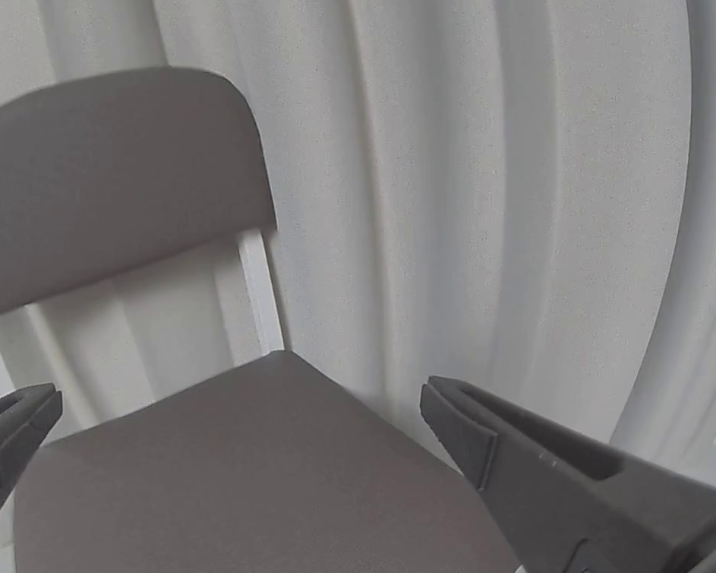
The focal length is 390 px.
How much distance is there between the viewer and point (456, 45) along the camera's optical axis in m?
0.270

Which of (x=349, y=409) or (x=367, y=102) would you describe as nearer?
(x=367, y=102)

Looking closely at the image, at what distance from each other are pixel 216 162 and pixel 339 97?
0.495 feet

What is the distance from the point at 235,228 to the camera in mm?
436

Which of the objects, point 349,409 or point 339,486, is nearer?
point 339,486

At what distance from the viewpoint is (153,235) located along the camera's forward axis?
373mm

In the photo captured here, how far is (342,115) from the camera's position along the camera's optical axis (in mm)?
348

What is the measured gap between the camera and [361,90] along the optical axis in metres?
0.345

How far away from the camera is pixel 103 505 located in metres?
0.315

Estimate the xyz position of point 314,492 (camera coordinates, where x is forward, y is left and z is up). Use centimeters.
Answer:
(35.6, 3.0, -18.9)

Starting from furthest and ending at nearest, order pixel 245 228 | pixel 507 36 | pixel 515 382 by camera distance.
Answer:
pixel 515 382 → pixel 245 228 → pixel 507 36

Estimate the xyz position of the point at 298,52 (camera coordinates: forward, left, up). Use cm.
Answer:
(31.1, 4.4, 20.7)

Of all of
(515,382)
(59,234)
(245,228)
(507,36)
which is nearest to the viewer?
(507,36)

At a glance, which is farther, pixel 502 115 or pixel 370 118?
pixel 370 118

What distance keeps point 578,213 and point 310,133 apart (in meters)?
0.301

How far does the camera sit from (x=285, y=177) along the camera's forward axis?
0.396 meters

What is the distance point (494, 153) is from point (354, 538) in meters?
0.320

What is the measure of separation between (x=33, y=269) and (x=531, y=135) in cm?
47.9

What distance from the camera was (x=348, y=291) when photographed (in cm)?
43.7

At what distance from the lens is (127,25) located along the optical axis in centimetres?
31.1

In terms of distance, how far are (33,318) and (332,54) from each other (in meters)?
0.485

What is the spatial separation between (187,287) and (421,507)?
36.4 centimetres

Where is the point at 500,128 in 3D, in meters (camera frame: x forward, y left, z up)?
(0.283, -0.111, 0.111)
